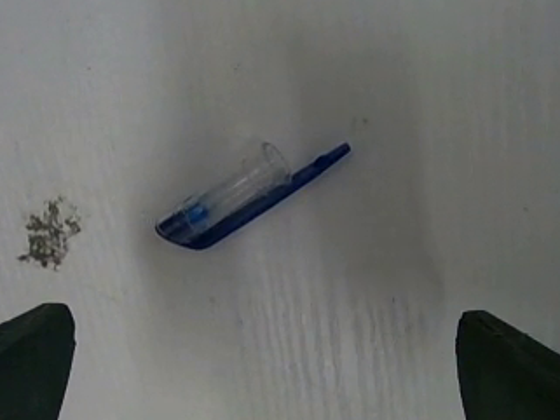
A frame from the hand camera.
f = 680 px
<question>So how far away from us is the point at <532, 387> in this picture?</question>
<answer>~0.101 m</answer>
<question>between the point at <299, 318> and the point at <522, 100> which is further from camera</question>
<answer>The point at <299, 318></answer>
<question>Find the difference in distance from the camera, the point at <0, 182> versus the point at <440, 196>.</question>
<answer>~0.026 m</answer>
